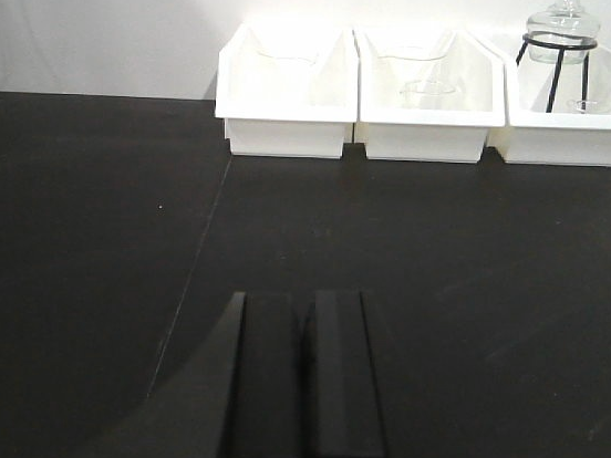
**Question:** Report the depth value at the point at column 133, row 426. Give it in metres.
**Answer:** 0.074 metres.

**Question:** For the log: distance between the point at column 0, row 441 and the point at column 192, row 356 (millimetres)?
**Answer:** 108 millimetres.

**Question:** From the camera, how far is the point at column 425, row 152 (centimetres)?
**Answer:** 61.8 centimetres.

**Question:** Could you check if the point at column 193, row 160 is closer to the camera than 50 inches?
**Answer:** Yes.

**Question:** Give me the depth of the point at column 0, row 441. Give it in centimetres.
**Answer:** 29.3 centimetres.

